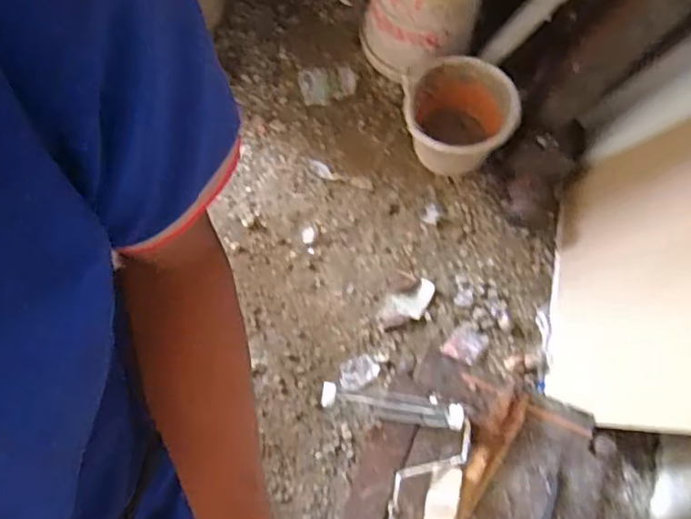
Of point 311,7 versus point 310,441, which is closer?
point 310,441

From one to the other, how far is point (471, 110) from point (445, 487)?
96.4 cm

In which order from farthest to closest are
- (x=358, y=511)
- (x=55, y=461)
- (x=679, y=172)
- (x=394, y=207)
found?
(x=394, y=207)
(x=679, y=172)
(x=358, y=511)
(x=55, y=461)

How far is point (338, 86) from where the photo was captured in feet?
5.67

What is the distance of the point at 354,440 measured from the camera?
140.1cm

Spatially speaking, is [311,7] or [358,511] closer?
[358,511]

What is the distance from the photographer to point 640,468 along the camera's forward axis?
55.21 inches

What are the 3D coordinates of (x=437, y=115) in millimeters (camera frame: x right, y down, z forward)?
(243, -382, 1659)

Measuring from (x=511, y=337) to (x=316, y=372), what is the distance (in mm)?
465

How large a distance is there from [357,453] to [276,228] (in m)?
0.57

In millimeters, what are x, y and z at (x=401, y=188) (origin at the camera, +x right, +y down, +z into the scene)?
(144, -183, 1625)

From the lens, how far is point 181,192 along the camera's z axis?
31.4 centimetres

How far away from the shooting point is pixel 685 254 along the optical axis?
4.253 ft

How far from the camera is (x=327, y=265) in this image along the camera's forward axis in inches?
60.57

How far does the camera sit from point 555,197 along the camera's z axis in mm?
1621

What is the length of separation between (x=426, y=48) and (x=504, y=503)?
1.11 metres

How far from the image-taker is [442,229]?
160.6cm

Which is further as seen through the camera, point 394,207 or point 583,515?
point 394,207

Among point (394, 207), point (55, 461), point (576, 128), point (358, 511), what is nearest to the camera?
point (55, 461)

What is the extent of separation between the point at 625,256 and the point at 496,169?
44.7 cm

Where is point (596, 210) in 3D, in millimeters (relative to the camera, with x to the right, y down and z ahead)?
(601, -117, 1512)

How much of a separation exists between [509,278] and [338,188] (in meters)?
0.48

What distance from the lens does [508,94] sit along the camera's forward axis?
5.184 feet
